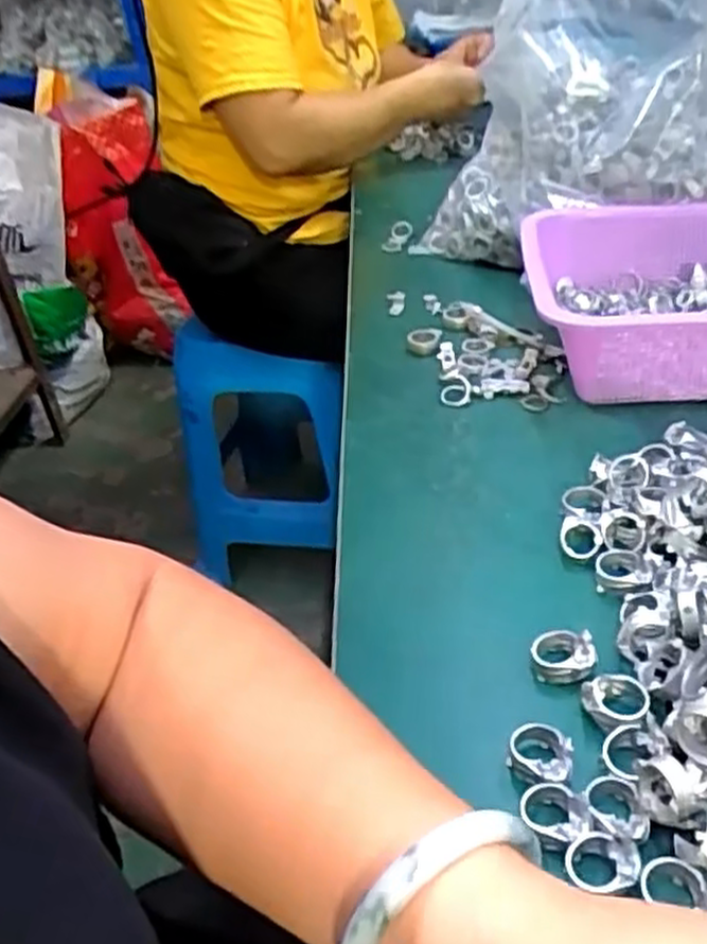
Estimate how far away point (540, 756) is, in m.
0.33
